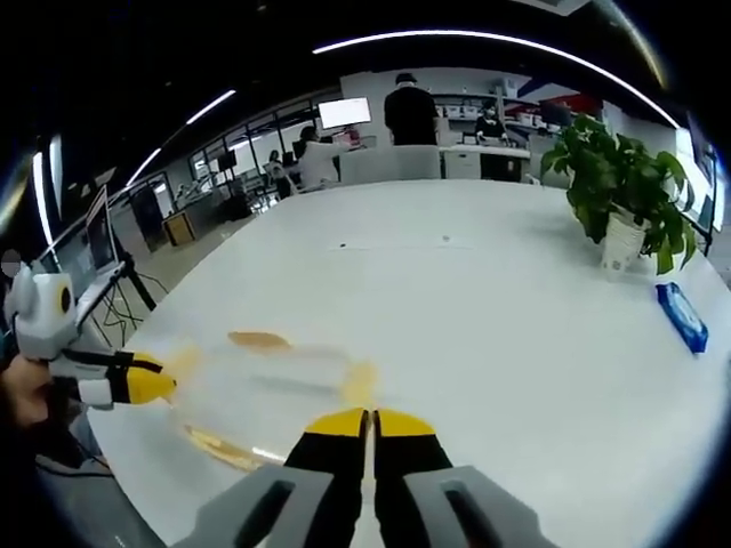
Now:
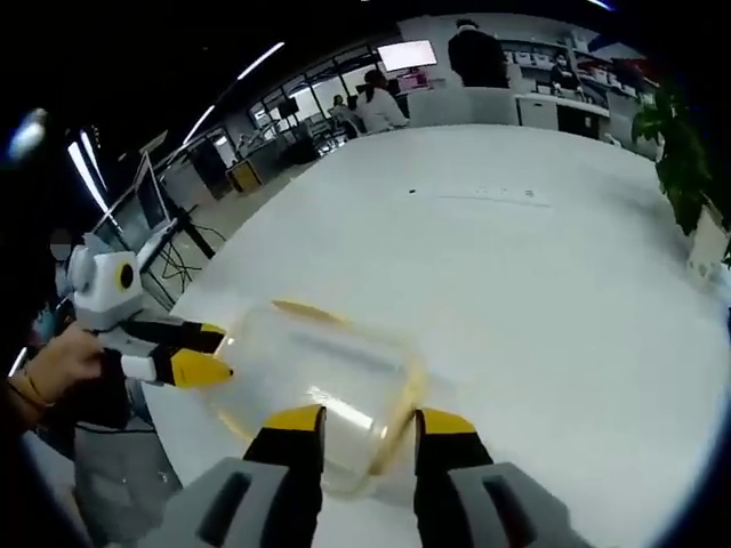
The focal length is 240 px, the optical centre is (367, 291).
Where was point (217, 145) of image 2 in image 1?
[157, 192]
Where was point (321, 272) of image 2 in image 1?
[265, 317]
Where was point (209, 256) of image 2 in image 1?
[151, 307]
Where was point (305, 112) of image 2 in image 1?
[242, 167]
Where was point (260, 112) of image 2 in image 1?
[201, 162]
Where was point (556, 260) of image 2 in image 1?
[470, 288]
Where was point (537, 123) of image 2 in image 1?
[460, 174]
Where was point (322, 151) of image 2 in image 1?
[254, 208]
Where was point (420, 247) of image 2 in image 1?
[352, 291]
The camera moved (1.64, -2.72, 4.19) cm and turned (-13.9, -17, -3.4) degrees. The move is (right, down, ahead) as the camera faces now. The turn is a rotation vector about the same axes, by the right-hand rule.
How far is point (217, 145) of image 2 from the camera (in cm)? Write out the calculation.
Match in image 1: (157, 192)
Lens distortion: too large to triangulate
Depth: about 398.7 cm
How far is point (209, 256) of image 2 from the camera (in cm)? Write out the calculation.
Match in image 1: (151, 307)
Lens distortion: too large to triangulate
Depth: about 74.2 cm
